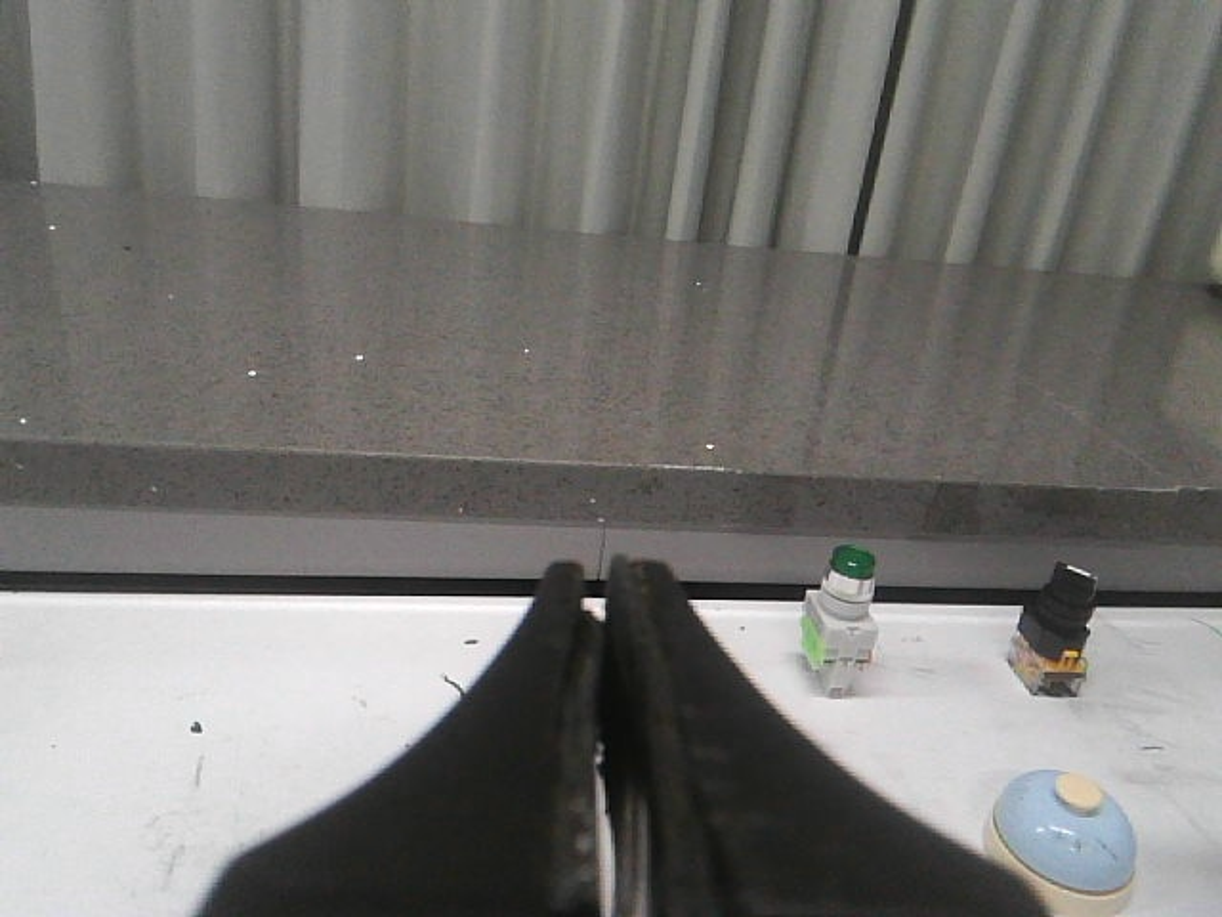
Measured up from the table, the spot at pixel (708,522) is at 6 cm.
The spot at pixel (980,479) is 9 cm above the table.
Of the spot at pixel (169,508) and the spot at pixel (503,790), the spot at pixel (503,790) is higher.
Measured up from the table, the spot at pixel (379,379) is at 9 cm.
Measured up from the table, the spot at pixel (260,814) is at 0 cm.
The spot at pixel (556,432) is 9 cm above the table.
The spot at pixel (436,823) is 28 cm above the table.
